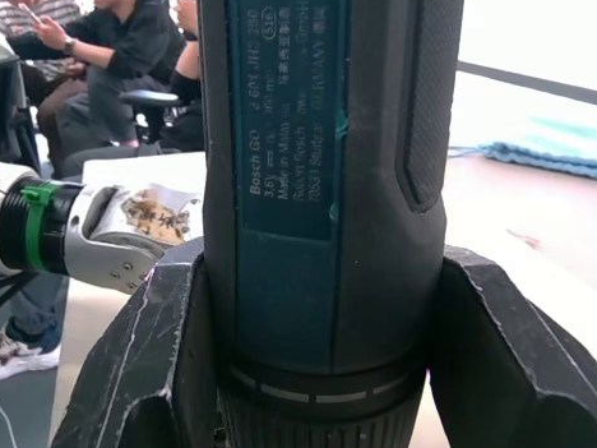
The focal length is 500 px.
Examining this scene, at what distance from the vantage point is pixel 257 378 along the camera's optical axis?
0.259 feet

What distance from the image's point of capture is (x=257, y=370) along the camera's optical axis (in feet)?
0.257

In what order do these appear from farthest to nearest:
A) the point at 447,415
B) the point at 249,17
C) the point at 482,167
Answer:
the point at 482,167 > the point at 447,415 > the point at 249,17

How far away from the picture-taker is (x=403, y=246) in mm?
69

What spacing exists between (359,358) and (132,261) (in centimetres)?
21.9

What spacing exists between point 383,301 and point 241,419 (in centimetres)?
3.4

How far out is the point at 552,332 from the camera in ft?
0.214

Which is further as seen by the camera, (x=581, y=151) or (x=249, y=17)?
(x=581, y=151)

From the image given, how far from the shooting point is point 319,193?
64 millimetres

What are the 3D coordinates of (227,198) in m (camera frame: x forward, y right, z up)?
(0.068, -0.010, 0.004)

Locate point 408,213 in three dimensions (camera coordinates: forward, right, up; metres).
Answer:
(0.067, 0.015, 0.001)

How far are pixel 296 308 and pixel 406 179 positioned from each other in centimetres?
2.3

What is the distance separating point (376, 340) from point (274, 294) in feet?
0.054

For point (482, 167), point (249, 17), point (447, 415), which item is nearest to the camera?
point (249, 17)

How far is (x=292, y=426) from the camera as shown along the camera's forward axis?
0.264 feet

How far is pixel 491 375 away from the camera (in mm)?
66

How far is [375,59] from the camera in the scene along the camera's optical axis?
58mm

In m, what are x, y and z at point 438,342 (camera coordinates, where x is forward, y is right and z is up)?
(0.084, 0.023, -0.019)

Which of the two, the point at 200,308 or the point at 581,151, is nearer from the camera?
the point at 200,308

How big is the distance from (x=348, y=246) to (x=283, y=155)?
0.049 feet

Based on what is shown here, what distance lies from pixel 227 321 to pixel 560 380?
1.77 inches

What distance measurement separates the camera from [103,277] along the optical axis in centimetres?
28.0

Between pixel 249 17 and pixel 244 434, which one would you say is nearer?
pixel 249 17
